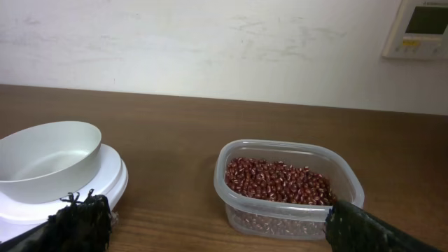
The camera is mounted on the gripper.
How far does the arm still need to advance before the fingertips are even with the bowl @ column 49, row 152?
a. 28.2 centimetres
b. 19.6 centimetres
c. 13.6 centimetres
b. 19.6 centimetres
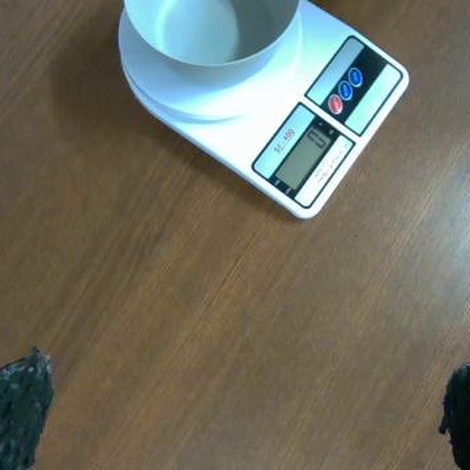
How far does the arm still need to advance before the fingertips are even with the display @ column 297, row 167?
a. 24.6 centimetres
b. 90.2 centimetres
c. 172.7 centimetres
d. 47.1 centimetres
a. 24.6 centimetres
